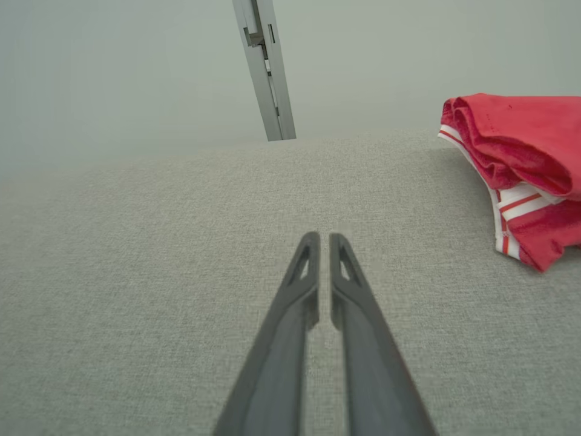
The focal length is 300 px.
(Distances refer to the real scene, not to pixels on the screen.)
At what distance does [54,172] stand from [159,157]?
0.194m

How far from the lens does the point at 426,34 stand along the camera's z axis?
588 millimetres

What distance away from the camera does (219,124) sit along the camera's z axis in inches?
29.92

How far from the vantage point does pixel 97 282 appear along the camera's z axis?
25.9 centimetres

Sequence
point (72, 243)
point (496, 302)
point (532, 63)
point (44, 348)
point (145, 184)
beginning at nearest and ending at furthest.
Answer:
point (496, 302) → point (44, 348) → point (72, 243) → point (145, 184) → point (532, 63)

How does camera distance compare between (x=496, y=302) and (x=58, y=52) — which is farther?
(x=58, y=52)

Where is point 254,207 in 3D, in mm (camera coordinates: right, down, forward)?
(-34, -10, 296)

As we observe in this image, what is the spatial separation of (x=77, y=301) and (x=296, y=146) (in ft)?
0.959

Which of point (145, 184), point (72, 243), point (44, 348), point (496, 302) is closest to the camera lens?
point (496, 302)

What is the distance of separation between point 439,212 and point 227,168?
0.833 ft

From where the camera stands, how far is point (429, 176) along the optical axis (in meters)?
0.289

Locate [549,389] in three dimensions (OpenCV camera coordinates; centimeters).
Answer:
(13.0, 8.6, 13.6)

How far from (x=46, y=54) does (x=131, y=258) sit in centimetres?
73.0

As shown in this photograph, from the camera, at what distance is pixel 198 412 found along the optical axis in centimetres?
16.7

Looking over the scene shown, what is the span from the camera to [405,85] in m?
0.649

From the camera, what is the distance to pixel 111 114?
777 mm

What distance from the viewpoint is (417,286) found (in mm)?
194

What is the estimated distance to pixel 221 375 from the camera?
17.9 centimetres

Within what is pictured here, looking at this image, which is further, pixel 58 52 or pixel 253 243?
pixel 58 52

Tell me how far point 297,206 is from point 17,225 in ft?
1.129

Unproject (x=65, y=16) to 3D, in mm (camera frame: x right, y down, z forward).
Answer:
(-482, -432, 652)

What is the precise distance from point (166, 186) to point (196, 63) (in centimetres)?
44.0
